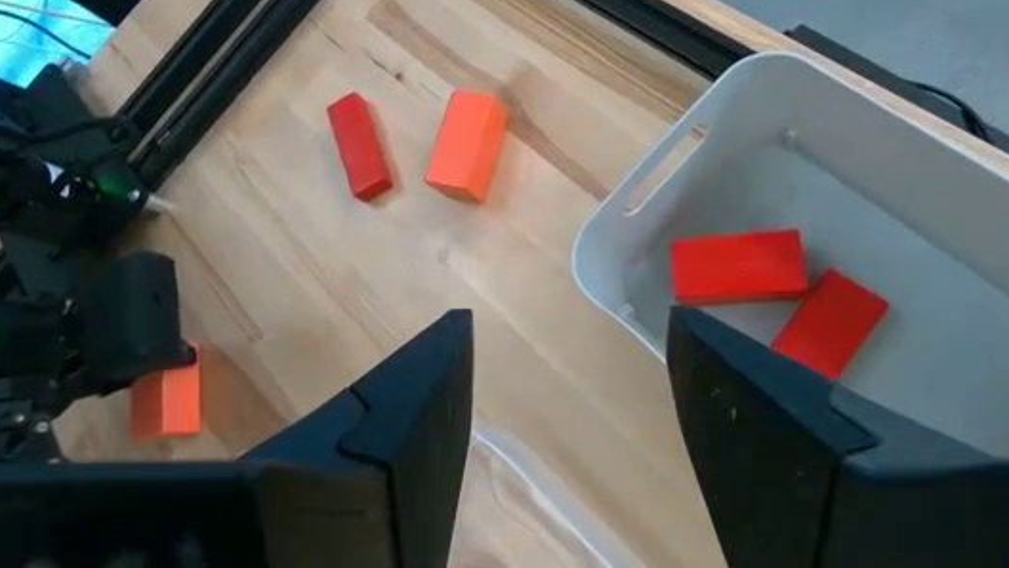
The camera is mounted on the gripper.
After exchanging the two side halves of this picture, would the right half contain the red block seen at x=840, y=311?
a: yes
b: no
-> b
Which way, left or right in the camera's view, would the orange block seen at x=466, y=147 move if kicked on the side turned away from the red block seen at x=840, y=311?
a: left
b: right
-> b
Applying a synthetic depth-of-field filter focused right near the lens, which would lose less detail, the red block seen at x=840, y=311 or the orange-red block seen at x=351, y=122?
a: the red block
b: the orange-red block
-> a
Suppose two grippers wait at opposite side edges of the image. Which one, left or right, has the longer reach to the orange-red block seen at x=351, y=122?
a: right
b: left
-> a
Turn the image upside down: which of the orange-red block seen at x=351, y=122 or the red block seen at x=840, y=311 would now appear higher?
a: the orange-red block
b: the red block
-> b
